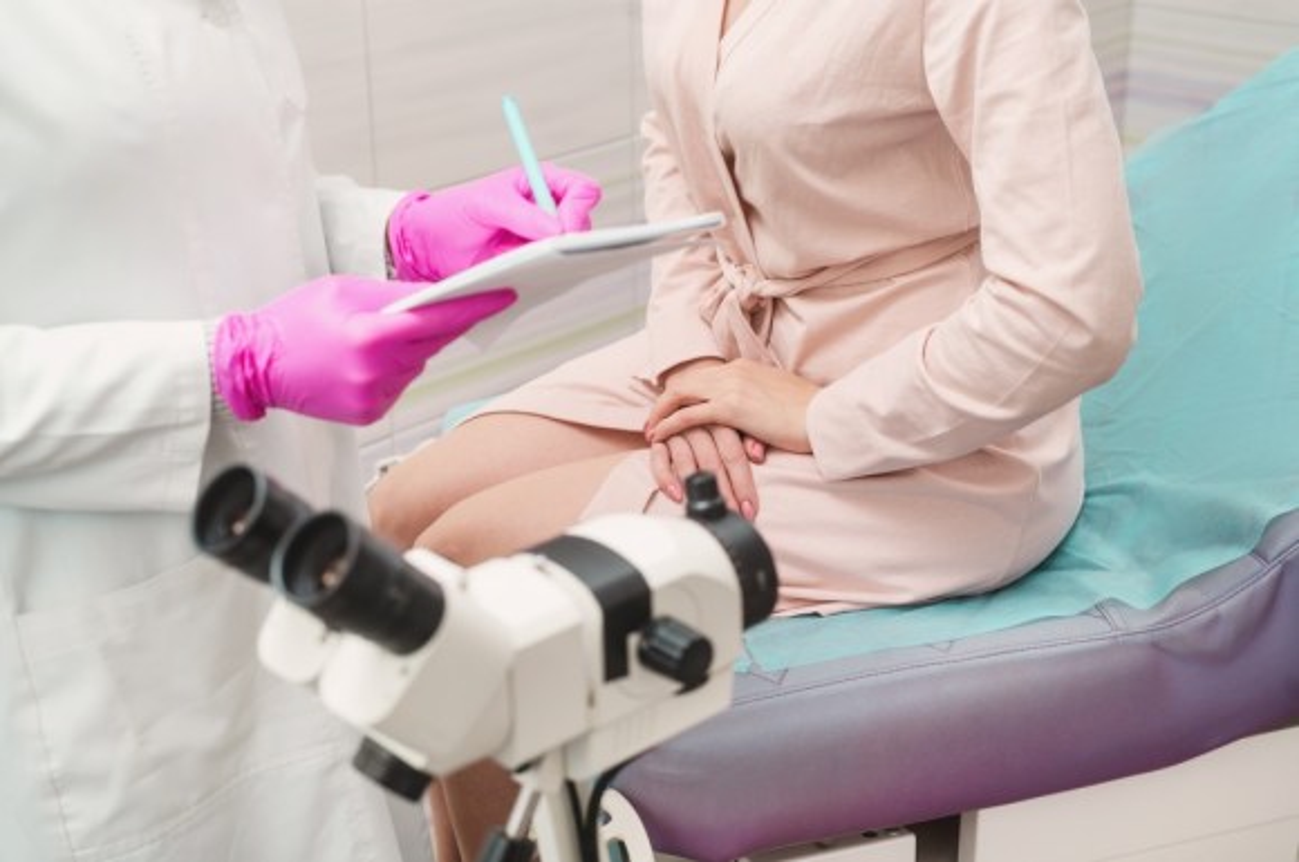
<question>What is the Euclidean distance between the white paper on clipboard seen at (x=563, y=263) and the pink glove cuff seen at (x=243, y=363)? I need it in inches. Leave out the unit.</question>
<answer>10</answer>
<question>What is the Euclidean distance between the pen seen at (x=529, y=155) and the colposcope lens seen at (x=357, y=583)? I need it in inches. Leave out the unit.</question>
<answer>21</answer>
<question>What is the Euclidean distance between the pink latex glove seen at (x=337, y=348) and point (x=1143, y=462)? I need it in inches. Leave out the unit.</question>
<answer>33</answer>
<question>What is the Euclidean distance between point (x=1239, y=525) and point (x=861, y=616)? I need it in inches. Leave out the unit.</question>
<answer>12</answer>
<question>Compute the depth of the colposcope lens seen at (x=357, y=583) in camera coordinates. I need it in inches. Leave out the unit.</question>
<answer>47</answer>
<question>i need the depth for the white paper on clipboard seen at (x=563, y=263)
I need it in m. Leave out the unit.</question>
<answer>1.47</answer>
